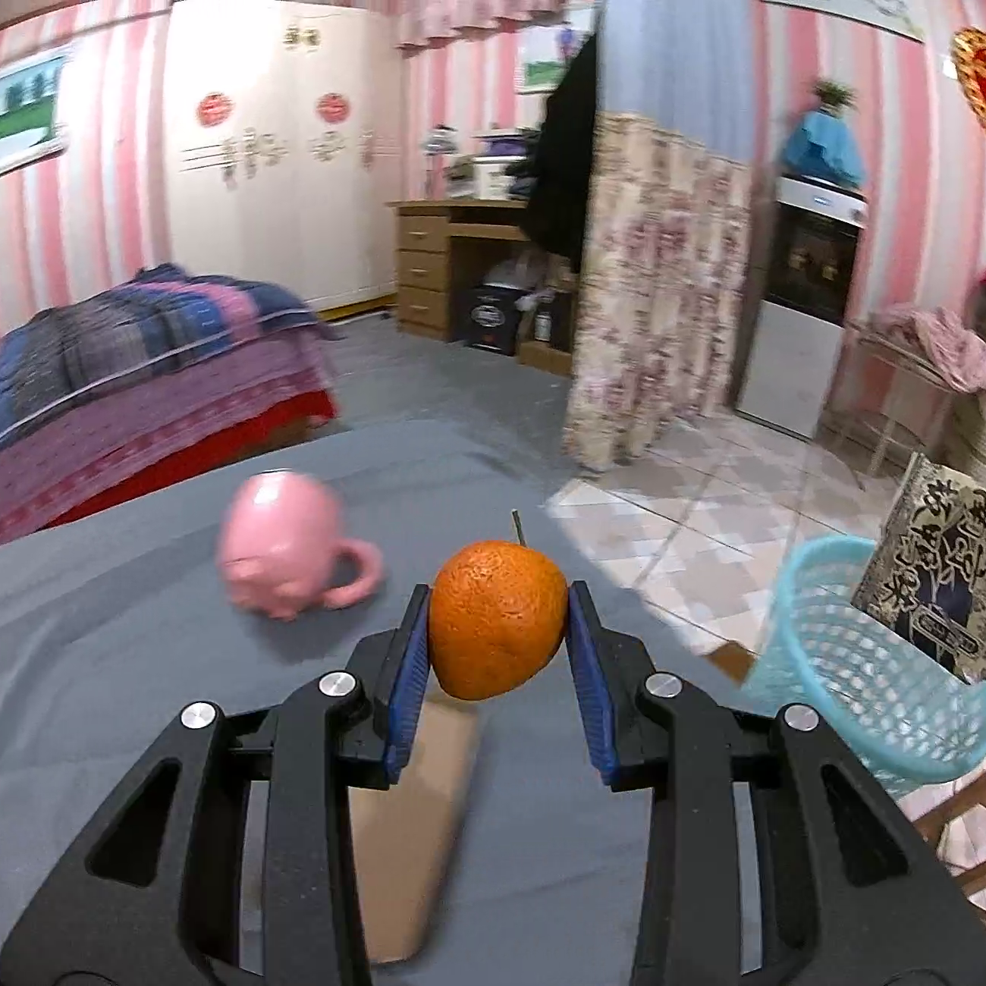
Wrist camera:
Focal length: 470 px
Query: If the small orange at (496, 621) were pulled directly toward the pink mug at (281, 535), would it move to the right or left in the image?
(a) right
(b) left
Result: b
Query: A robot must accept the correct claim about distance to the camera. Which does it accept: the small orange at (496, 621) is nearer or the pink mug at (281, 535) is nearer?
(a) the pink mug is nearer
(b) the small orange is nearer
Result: b
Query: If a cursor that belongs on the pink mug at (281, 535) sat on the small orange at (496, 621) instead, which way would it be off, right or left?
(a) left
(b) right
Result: b
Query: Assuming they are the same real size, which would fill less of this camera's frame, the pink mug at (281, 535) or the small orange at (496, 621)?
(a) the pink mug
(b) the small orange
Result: a
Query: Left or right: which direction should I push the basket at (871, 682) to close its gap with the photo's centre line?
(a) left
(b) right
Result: a
